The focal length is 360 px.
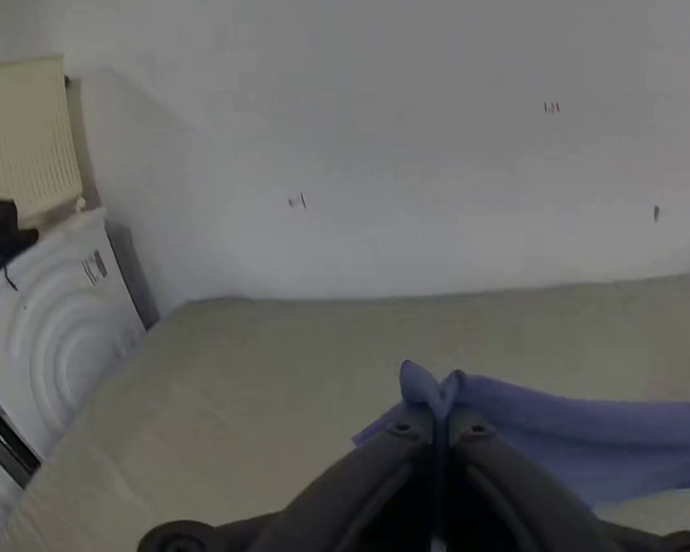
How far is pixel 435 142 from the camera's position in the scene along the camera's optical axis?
777 mm

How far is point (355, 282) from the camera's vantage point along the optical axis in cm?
98.2

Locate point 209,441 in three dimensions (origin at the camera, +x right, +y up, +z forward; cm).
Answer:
(-24.9, -28.1, 57.7)

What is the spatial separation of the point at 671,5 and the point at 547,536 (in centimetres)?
111.0

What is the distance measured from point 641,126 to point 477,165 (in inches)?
17.71

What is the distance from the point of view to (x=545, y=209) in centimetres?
78.6

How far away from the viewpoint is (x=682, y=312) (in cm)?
59.3

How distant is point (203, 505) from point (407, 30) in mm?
962

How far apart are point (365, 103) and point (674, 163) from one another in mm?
834

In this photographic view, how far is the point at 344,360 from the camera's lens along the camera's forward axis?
732 mm

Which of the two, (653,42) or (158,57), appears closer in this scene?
(653,42)

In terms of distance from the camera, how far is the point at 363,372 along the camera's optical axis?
685 millimetres

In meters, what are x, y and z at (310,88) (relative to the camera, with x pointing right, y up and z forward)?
(-0.099, 0.431, 0.781)

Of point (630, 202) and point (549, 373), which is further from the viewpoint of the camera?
point (630, 202)

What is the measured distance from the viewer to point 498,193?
0.796m

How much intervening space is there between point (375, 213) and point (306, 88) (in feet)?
1.141

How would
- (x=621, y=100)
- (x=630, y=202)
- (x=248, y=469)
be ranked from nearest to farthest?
(x=248, y=469) → (x=621, y=100) → (x=630, y=202)

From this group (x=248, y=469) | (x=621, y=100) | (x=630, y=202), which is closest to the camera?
(x=248, y=469)

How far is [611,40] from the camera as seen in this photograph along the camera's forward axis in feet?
1.834

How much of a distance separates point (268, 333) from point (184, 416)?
29.2 centimetres

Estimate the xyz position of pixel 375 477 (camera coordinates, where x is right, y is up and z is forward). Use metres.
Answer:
(0.005, -0.046, 0.075)

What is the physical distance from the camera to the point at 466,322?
77.3 cm

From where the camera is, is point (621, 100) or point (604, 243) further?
point (604, 243)
